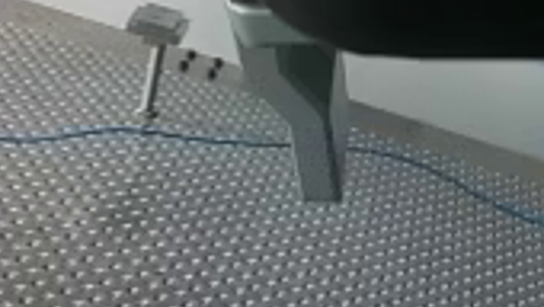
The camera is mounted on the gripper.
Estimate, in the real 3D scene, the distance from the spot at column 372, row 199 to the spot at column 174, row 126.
approximately 199 millimeters
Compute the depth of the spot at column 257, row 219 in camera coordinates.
approximately 845 millimeters
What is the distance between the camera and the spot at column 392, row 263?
approximately 832 millimeters
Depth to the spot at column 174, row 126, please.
approximately 946 millimeters
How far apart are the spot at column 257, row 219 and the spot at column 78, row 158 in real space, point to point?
approximately 159 millimeters
